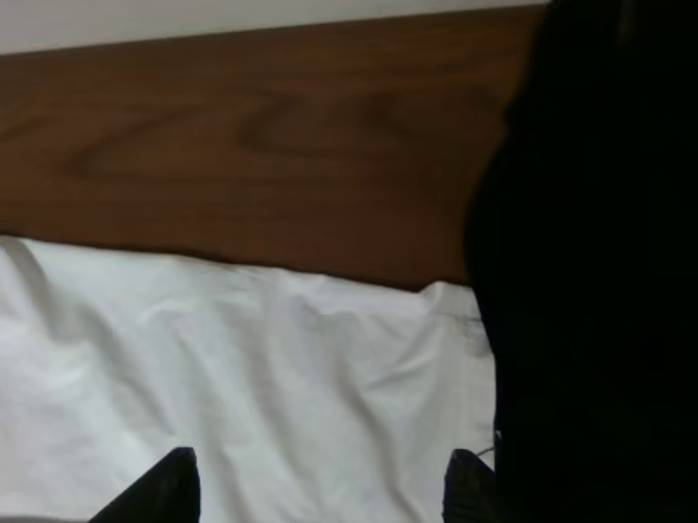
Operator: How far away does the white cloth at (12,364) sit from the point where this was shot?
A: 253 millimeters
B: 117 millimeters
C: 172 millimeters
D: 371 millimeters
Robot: D: 371 millimeters
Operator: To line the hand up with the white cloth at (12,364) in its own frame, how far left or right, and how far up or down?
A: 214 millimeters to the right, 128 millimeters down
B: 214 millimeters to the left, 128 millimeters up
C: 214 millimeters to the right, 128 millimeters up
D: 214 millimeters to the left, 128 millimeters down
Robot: D: 214 millimeters to the left, 128 millimeters down
